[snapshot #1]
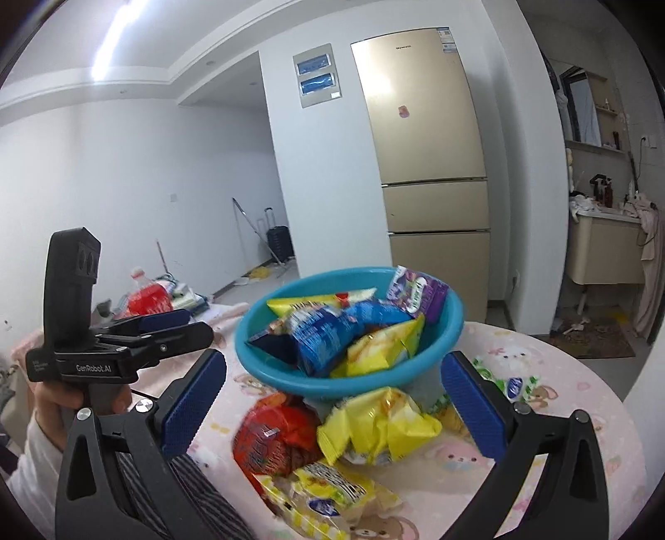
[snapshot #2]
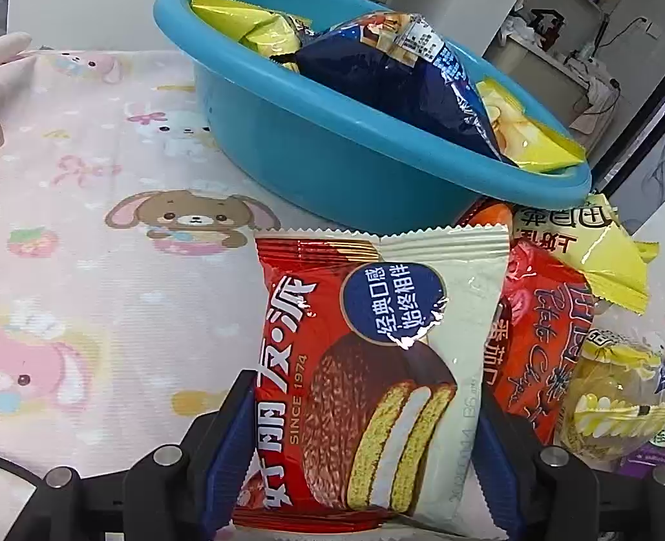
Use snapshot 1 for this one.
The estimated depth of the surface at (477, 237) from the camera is 108.5 cm.
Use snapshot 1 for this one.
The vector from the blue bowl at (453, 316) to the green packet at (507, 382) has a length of 12.0 cm.
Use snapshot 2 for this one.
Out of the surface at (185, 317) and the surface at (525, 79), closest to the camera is the surface at (185, 317).
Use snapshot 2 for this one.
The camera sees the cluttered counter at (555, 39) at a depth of 159.2 cm.
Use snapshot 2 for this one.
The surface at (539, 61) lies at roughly 132.9 cm from the camera.
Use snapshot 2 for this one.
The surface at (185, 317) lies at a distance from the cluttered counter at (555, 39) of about 225.2 cm.
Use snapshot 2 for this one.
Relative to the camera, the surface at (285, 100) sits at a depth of 14.5 cm.
